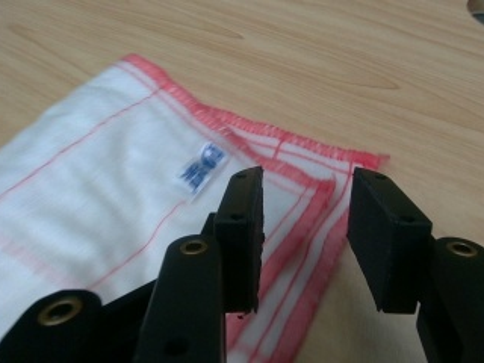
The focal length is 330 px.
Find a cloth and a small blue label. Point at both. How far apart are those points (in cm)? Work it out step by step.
Cloth: pixel (91, 188), depth ~ 14.8 cm
Small blue label: pixel (203, 171), depth ~ 14.9 cm
Difference in the image plane ~ 5.1 cm
Depth difference = 14.9 - 14.8 = 0.1 cm
Total distance = sqrt(difference in the image plane**2 + depth difference**2) = sqrt(5.1**2 + 0.1**2) = 5.1 cm
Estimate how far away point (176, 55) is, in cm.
19.6
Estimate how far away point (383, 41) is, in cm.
20.0
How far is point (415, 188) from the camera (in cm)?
14.6
